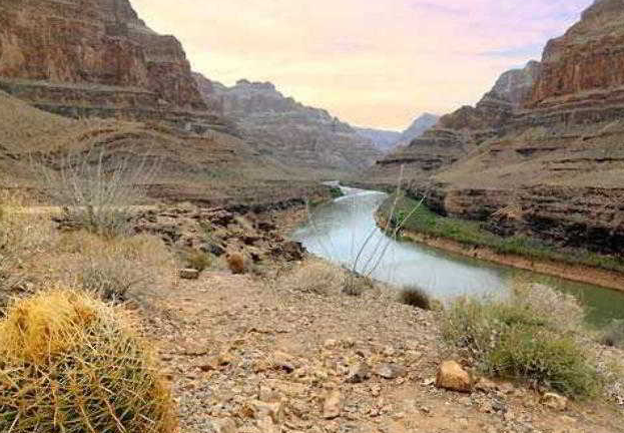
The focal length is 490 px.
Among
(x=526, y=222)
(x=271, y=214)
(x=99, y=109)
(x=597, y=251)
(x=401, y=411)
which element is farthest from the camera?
(x=99, y=109)

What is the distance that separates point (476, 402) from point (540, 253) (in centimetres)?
2821

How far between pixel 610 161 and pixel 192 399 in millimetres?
45160

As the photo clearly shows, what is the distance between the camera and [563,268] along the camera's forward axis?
2814cm

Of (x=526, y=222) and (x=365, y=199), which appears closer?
(x=526, y=222)

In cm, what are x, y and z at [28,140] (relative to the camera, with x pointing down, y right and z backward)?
(-640, -2392, -4194)

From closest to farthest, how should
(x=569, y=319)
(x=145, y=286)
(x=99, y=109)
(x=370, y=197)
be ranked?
(x=145, y=286) < (x=569, y=319) < (x=99, y=109) < (x=370, y=197)

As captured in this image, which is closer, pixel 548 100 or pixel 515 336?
pixel 515 336

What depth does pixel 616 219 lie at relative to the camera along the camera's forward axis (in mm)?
28630

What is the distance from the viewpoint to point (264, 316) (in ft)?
22.4

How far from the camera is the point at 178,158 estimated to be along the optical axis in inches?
1966

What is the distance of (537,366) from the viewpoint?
16.3 feet

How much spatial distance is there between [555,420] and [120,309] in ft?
12.6

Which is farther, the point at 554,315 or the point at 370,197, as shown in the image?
the point at 370,197

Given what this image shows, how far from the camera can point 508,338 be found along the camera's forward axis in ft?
17.0

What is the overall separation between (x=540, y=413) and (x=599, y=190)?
33278 mm

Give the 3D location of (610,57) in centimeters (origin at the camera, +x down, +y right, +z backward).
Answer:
(-1995, 3752, -6052)

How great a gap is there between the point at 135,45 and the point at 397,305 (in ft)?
267

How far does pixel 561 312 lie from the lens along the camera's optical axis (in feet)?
26.5

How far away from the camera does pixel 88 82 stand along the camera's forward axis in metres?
68.5

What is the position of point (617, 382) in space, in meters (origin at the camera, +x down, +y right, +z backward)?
(1.84, 3.39, -5.39)

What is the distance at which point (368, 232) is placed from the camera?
126 ft

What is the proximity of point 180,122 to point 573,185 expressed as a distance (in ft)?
197
